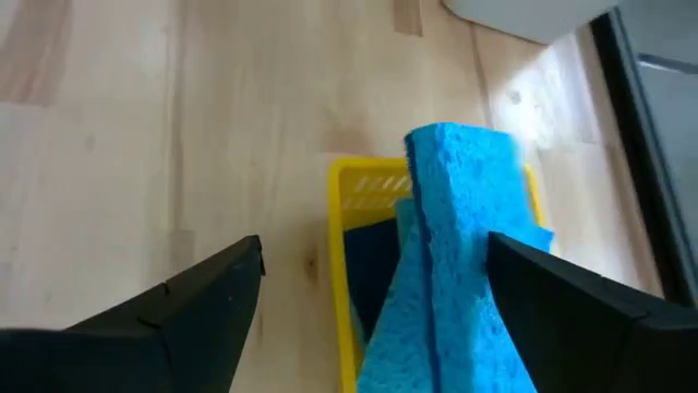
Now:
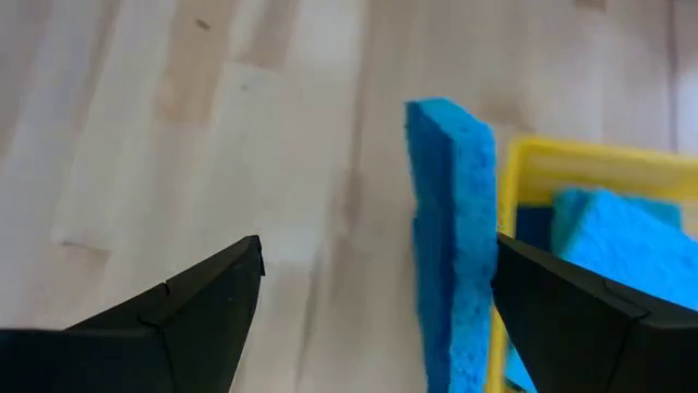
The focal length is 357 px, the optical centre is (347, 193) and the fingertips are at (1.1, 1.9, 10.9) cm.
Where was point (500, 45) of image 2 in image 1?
[330, 65]
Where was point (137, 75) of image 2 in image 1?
out of view
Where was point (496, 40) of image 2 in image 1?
[326, 61]
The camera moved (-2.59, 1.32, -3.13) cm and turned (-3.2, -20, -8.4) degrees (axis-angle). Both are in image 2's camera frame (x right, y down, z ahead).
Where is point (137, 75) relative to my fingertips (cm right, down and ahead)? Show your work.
Match in image 1: out of view, so can't triangulate
Depth ≈ 24.7 cm
Right of the camera ≈ -14.7 cm
Down from the camera ≈ -8.2 cm
Offset = (right, down, depth) − fingertips = (-14.7, -8.2, 24.7) − (1.1, 1.9, 10.9) = (-15.8, -10.1, 13.8) cm
Is that point where the fingertips would close? no
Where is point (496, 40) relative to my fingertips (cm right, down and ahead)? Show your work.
Match in image 1: (326, 61)
Lens distortion: small, but the parallax is too slight for a reliable depth
Depth ≈ 24.8 cm
Right of the camera ≈ 10.5 cm
Down from the camera ≈ -10.7 cm
Offset = (right, down, depth) − fingertips = (10.5, -10.7, 24.8) − (1.1, 1.9, 10.9) = (9.4, -12.6, 13.9) cm
Is that point where the fingertips would close? no
